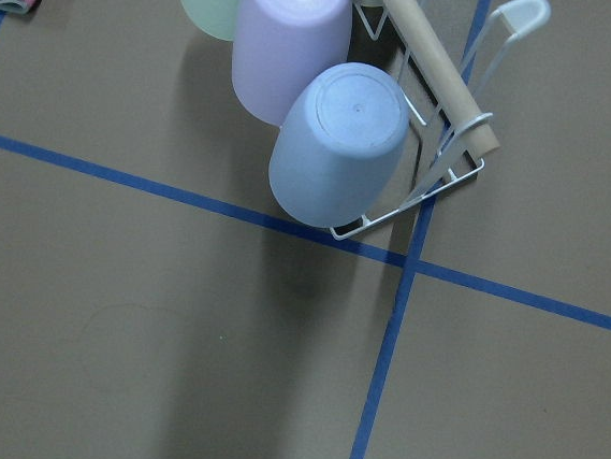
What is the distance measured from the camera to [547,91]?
39.0 centimetres

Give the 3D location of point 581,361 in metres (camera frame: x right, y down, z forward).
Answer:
(0.212, 0.101, 0.377)

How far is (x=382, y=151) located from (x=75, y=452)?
0.324m

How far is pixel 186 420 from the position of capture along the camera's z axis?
37.8cm

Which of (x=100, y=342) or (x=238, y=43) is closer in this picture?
(x=238, y=43)

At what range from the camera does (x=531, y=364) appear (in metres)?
0.378

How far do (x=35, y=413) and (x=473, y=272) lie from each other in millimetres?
350

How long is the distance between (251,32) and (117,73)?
0.180 m

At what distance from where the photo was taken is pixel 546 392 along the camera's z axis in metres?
0.376

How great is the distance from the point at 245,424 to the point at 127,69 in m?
0.291

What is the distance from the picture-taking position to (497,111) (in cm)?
39.0

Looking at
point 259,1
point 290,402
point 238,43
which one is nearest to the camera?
point 259,1

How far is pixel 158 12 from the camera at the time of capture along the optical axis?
1.302ft

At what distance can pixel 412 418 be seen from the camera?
377 mm

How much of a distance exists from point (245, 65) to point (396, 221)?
174 mm

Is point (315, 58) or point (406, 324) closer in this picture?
point (315, 58)

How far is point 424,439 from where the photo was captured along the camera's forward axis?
1.232 feet

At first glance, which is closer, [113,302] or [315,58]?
[315,58]

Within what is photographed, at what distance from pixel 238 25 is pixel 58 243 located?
23.0cm

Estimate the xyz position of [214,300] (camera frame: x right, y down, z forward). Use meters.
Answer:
(-0.070, 0.055, 0.383)

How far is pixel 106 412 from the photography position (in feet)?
1.244

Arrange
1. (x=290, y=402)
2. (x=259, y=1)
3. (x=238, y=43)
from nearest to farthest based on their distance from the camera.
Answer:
(x=259, y=1)
(x=238, y=43)
(x=290, y=402)

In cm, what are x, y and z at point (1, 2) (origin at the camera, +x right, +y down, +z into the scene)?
(-24.4, -18.2, 39.6)
